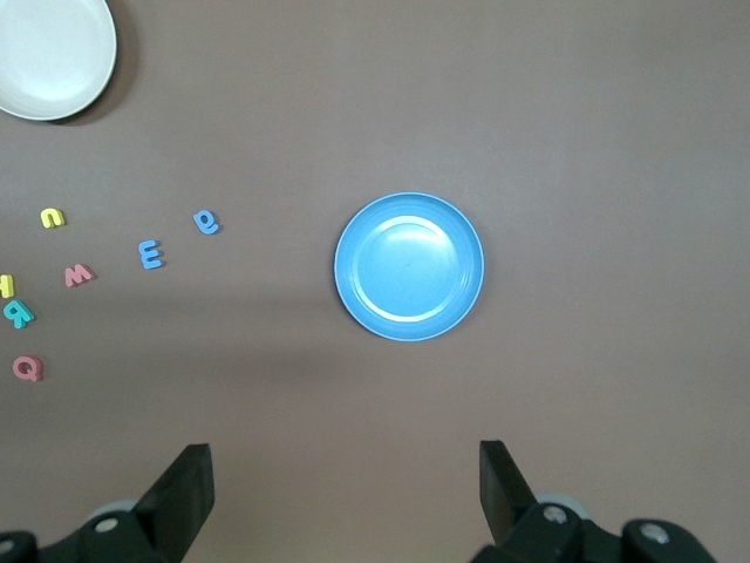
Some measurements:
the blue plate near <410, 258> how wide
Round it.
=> The breadth of the blue plate near <410, 258> is about 0.20 m.
